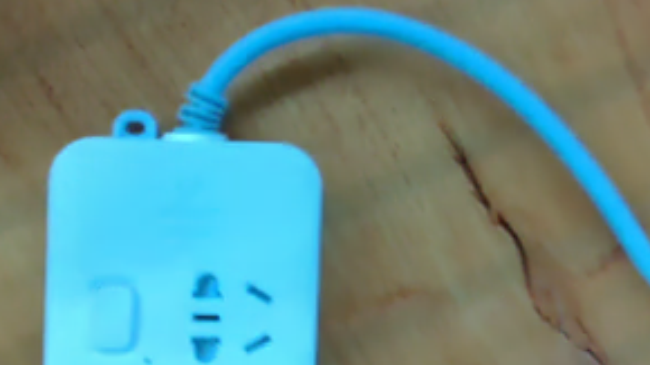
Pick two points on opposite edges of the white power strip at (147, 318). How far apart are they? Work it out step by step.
Real size ≈ 7.4 cm
Endpoints: (45, 315), (316, 325)
Apparent size = √((316 − 45)² + (325 − 315)²) = 271 px
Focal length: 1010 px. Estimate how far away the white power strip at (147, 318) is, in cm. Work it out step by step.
Depth = focal length × real size / apparent size = 1010 × 7.4 / 271 = 27.6 cm
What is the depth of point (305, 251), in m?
0.28
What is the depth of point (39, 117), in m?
0.30
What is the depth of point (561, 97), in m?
0.31
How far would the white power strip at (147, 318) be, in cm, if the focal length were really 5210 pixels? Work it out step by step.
Depth = focal length × real size / apparent size = 5210 × 7.4 / 271 = 142.3 cm
